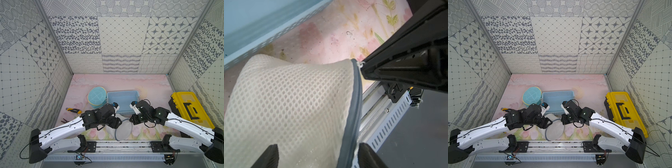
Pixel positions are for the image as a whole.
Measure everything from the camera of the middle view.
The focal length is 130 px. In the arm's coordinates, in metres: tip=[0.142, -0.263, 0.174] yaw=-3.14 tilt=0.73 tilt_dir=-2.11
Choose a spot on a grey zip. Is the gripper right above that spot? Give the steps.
Grey zip: pixel (355, 104)
Where the gripper would land: (280, 118)
Error right in the picture ≈ 0.030 m
Error up in the picture ≈ 0.031 m
Picture right, in the arm's axes = (cos(yaw), sin(yaw)) = (cos(-3.14), sin(-3.14)) = (-1.000, -0.002)
Picture up, in the arm's axes = (-sin(yaw), cos(yaw)) = (0.002, -1.000)
Move = error right · picture right + error up · picture up = 0.030 · (-1.000, -0.002) + 0.031 · (0.002, -1.000) = (-0.030, -0.031) m
Target = tip + move = (0.142, -0.263) + (-0.030, -0.031) = (0.112, -0.294) m
Length of the move = √((-0.030)² + (-0.031)²) = 0.043 m
Lined up (within 0.02 m)? 0.043 ≥ 0.02, so no
